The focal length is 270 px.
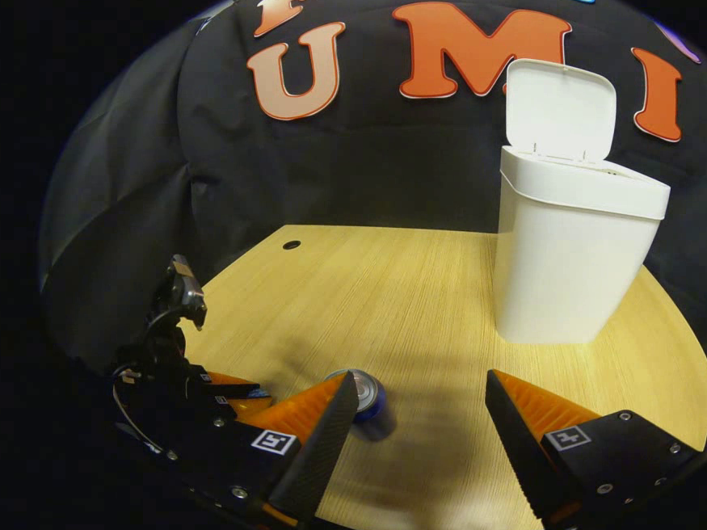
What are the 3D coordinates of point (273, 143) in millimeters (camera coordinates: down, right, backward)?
(-372, -242, -622)

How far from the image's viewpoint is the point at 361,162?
0.576 m

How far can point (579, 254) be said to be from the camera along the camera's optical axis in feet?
0.605

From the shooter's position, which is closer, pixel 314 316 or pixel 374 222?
pixel 314 316

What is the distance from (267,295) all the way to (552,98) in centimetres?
63.1

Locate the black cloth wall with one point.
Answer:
[140, 203]

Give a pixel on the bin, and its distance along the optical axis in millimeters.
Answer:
[572,255], 189 millimeters

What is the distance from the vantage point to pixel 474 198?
0.524m

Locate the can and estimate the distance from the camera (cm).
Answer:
[368, 401], 18.1 cm

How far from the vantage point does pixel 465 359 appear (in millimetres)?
282

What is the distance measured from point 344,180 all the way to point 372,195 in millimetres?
84

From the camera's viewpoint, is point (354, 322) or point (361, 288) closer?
point (354, 322)

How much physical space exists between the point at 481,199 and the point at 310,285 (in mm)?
429

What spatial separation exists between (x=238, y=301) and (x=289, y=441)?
45.7cm

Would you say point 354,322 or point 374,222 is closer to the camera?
point 354,322

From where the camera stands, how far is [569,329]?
0.235 metres

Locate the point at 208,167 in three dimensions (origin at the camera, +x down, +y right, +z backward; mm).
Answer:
(-305, -438, -612)

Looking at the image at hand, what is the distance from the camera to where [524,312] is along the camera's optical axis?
0.248 metres

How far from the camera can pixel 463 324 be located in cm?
33.6

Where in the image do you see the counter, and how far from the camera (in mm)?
(398, 292), 434 mm

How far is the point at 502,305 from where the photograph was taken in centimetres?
27.3
